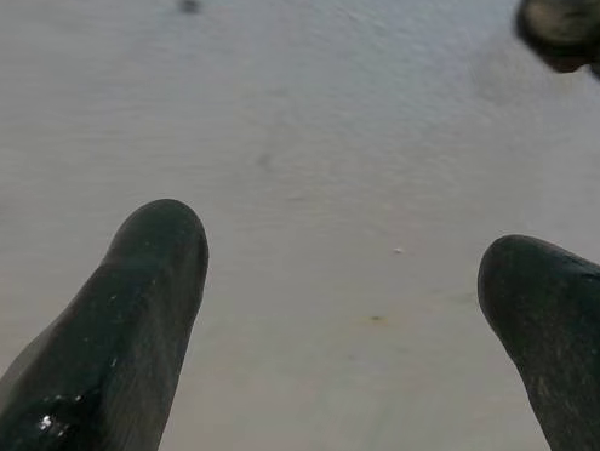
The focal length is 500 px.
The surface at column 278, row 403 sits 38.6 centimeters from the camera.
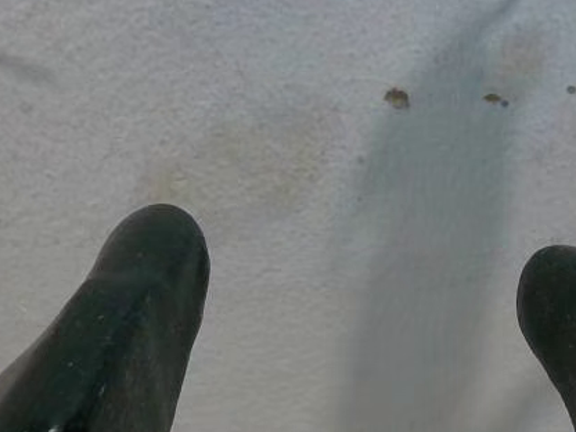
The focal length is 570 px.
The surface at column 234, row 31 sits 18.8 centimeters from the camera.
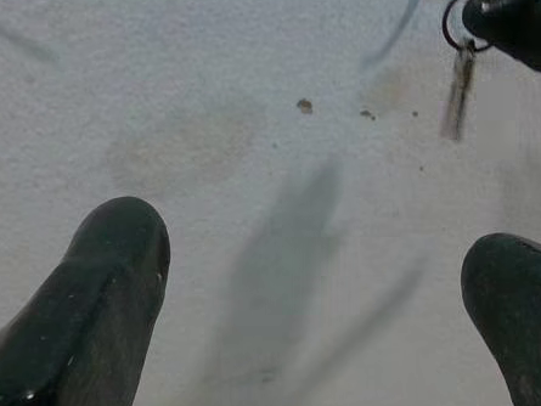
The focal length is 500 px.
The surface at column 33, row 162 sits 24.0 centimeters from the camera.
